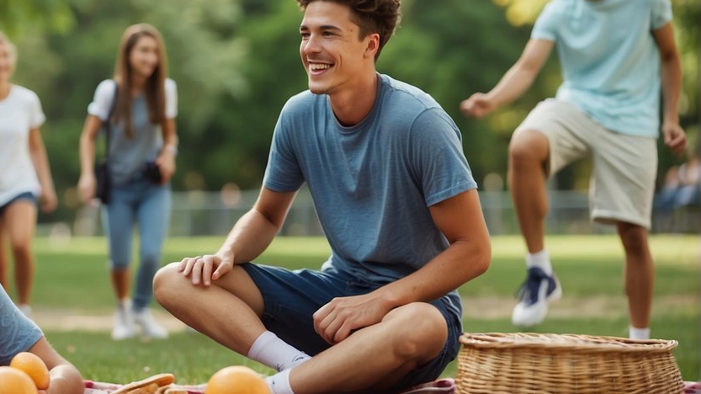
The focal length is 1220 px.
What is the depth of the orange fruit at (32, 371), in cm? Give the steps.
Endpoints: (13, 356), (48, 385)
Actual size ≈ 17.0 cm
Size in pixels = √((48 − 13)² + (385 − 356)²) = 45 px
Depth = focal length × actual size ÷ size in pixels = 1220 × 17.0 ÷ 45 = 460.9 cm
